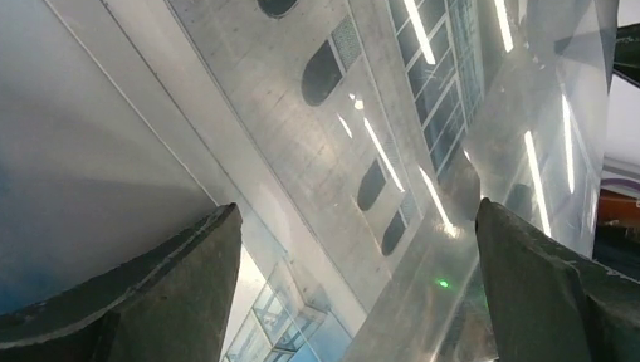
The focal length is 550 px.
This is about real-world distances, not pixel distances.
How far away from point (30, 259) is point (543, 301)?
0.321ft

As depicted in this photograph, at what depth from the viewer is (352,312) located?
237 millimetres

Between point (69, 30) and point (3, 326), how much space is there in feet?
0.18

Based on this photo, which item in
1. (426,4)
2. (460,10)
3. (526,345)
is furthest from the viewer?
(460,10)

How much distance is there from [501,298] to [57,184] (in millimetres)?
97

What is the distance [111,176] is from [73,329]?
0.186 ft

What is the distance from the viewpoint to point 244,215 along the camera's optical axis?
0.527 ft

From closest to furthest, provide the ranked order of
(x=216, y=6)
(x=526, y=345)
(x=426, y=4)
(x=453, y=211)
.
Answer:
(x=526, y=345) → (x=216, y=6) → (x=426, y=4) → (x=453, y=211)

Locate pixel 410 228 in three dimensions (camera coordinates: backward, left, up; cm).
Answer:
(-25.8, -4.3, -2.2)

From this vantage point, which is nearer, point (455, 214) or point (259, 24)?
point (259, 24)

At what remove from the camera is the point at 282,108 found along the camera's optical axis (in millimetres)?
159

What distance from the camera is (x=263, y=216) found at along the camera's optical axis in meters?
0.17

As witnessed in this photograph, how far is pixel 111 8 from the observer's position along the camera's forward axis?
107 millimetres

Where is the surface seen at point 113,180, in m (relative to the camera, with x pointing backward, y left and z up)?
(-0.122, 0.044, 0.000)

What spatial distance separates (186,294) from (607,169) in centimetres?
71.6

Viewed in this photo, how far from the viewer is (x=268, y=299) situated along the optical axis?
18.4 cm

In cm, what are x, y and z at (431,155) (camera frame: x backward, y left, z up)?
(-25.8, -5.4, 1.3)

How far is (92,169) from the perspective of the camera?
11.7 centimetres

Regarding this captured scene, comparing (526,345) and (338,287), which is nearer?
(526,345)

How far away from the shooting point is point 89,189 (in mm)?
117

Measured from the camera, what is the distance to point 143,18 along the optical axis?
114 millimetres

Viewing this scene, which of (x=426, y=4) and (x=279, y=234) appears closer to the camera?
(x=279, y=234)

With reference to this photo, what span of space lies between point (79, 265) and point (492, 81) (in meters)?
0.24
